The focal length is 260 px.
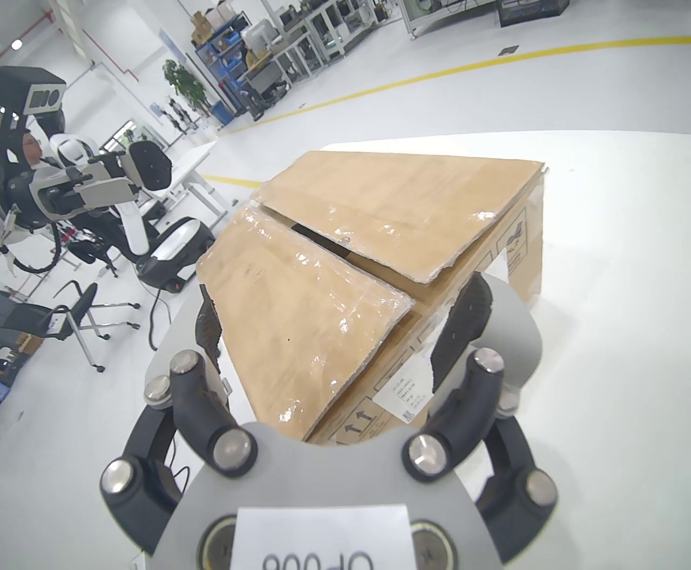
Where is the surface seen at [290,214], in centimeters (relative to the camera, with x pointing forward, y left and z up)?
(27.2, 4.7, 6.4)

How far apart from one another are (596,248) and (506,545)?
0.323m

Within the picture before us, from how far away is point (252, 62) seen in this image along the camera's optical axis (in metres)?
4.247

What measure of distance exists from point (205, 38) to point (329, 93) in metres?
2.835

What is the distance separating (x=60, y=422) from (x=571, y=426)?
10.734 feet

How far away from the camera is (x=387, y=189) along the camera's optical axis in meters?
0.214

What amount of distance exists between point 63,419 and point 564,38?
4709 mm

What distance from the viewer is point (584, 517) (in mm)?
158

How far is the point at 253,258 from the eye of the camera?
27.4cm

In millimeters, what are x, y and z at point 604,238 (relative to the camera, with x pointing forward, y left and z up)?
(249, -286, 40)

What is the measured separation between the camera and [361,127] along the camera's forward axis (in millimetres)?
2214

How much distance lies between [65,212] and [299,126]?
3419 mm

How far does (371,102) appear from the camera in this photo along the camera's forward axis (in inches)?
95.41

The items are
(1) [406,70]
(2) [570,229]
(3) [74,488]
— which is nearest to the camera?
(2) [570,229]

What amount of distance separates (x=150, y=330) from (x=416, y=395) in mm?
2369

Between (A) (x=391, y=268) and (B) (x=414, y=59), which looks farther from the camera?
(B) (x=414, y=59)

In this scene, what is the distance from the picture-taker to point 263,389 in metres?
0.171

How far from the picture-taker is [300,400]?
0.149 meters

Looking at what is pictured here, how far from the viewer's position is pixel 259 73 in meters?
4.358

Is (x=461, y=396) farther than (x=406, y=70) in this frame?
No

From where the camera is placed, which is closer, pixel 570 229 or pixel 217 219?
pixel 570 229

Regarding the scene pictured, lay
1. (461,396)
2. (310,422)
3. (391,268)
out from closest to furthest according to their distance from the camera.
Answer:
1. (461,396)
2. (310,422)
3. (391,268)

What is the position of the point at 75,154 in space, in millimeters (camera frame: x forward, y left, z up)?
(1554, 1661, 783)
